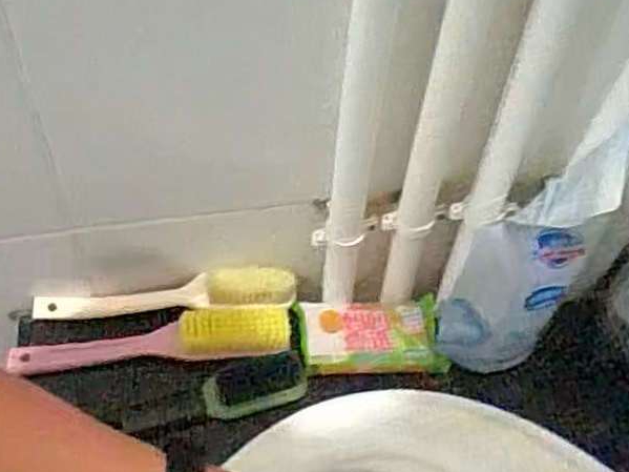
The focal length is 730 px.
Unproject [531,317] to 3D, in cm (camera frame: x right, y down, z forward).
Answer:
(15.5, 5.7, 55.1)

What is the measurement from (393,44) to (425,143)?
0.08 m

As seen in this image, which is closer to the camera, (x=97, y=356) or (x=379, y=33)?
(x=379, y=33)

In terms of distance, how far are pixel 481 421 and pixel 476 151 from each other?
0.20m

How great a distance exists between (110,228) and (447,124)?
26.6 centimetres

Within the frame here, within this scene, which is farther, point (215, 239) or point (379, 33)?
point (215, 239)

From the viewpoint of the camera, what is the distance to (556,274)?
52.9 cm

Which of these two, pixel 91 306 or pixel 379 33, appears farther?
pixel 91 306

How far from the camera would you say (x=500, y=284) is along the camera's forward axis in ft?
1.72

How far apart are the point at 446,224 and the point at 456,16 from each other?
0.20 metres

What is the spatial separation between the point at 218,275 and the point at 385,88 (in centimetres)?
21.4

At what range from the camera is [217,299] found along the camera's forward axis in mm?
619

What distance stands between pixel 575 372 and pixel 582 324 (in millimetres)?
42

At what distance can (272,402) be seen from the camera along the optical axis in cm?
59.0

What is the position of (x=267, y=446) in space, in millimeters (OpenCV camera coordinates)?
(-37, 155, 566)

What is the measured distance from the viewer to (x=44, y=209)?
0.53 meters

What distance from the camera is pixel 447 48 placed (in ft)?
1.50

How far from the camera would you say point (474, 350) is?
23.75 inches

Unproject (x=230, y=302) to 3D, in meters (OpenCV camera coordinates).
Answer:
(-0.072, 0.054, 0.619)

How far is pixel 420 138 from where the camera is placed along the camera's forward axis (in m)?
0.52

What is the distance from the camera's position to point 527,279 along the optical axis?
51.8 cm
